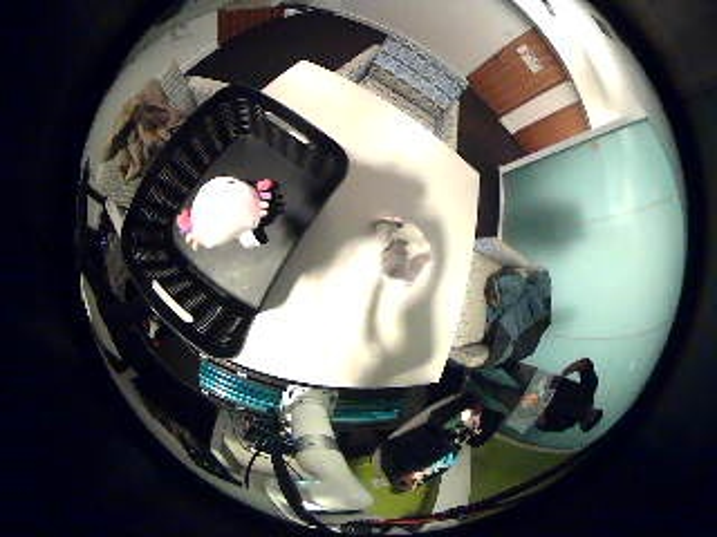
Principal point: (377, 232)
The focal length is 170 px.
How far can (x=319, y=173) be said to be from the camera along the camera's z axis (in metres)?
0.323

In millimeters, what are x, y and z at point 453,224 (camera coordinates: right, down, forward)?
(240, -11, 517)

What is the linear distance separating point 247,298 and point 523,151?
6122 millimetres

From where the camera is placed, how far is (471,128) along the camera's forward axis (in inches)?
93.05

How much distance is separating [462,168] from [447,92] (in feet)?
2.772

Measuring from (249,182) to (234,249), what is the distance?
5.41 inches

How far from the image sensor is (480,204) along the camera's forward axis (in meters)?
1.978

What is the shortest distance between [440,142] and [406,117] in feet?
0.509

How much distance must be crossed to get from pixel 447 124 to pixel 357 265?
1147 millimetres

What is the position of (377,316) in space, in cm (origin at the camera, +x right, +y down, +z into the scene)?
(-0.4, 20.6, 36.4)

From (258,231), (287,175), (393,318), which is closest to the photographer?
(258,231)

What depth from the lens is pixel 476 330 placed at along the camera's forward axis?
37.36 inches

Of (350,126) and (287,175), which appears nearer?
(287,175)

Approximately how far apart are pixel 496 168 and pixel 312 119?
10.126ft

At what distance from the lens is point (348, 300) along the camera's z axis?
0.343m

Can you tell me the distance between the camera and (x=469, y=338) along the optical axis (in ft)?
2.991

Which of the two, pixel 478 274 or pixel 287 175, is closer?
pixel 287 175

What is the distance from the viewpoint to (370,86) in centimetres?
90.7

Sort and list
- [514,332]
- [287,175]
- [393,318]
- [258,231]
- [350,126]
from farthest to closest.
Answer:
[514,332]
[350,126]
[393,318]
[287,175]
[258,231]

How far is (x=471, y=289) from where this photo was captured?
97.1cm

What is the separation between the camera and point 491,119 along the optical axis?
118.33 inches

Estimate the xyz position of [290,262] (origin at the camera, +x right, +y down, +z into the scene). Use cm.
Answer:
(-17.6, 6.8, 30.5)

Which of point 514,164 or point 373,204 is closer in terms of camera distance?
point 373,204
